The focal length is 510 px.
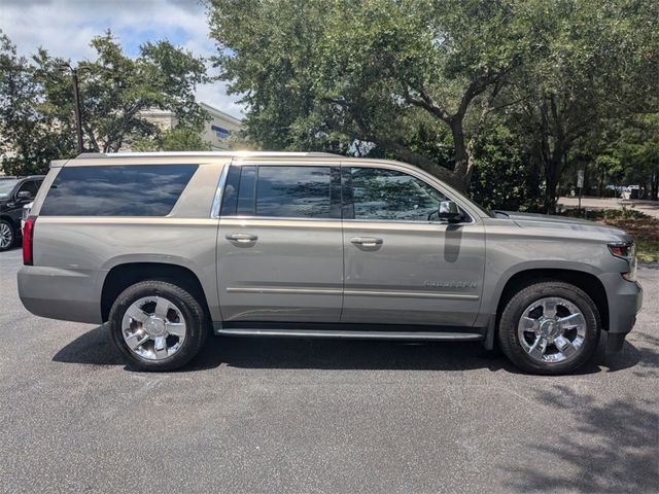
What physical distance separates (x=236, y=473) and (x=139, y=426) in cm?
95

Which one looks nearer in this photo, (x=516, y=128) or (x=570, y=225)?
(x=570, y=225)

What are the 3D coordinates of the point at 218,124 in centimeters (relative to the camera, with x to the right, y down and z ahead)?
(-1263, -1404, 5856)

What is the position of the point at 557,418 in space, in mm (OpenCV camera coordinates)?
(1615, 1214, 3635)

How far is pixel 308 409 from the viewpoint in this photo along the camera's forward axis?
378 cm

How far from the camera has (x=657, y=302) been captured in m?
6.88

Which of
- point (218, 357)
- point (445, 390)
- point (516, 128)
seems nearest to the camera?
point (445, 390)

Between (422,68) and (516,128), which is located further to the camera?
(516,128)

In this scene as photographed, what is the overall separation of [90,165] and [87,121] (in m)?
22.5

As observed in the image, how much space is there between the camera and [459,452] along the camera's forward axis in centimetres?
321

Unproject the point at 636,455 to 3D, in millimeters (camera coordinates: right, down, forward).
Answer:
(1894, 1285, 3164)

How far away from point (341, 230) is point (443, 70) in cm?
661

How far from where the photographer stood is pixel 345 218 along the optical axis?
4.39 metres

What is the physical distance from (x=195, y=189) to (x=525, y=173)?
14.4 metres

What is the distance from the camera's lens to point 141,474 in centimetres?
297

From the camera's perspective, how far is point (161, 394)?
4043 mm

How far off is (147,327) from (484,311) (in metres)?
2.90

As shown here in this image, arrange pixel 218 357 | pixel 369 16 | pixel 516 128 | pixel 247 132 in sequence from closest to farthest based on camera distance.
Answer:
pixel 218 357 < pixel 369 16 < pixel 247 132 < pixel 516 128

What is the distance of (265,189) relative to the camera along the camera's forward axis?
4.50 meters

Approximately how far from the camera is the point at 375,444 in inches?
130

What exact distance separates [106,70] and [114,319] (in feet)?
75.1

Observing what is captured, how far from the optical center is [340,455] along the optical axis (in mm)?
3168
